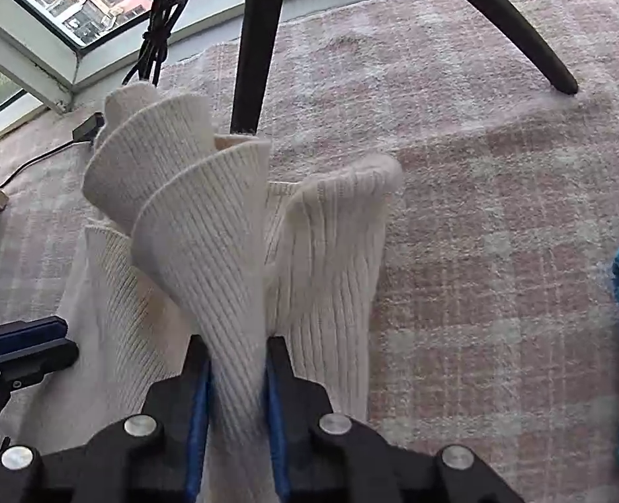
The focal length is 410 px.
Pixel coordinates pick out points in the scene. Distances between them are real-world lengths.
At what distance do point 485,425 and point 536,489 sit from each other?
0.039m

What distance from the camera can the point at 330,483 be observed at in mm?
70

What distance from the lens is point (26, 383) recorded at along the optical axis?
0.507ft

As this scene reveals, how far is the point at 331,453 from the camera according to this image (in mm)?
77

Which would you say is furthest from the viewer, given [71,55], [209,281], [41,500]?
[71,55]

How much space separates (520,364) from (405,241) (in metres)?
0.077

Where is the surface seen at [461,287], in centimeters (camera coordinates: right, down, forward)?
(6.7, 1.6, 17.1)

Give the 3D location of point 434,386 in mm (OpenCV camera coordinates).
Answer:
(54, 56, 160)

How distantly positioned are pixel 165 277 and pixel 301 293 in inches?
1.99

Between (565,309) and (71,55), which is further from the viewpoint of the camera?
(71,55)

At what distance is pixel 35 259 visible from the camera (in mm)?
279

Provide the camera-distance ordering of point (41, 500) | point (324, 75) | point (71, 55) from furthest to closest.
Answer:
point (71, 55) > point (324, 75) > point (41, 500)

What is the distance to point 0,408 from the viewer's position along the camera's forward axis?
0.439 feet

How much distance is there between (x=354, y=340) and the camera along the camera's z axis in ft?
0.489

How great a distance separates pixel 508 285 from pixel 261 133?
161 millimetres

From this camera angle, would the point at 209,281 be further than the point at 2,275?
No

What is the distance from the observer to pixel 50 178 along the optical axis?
31.0 cm

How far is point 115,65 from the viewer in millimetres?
322

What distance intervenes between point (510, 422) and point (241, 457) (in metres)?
0.110

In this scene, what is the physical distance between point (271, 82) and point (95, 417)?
0.234 m

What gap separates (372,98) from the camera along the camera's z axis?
22.0cm

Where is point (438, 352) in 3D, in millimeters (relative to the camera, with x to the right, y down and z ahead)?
(56, 42, 165)

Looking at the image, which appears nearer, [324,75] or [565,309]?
[565,309]
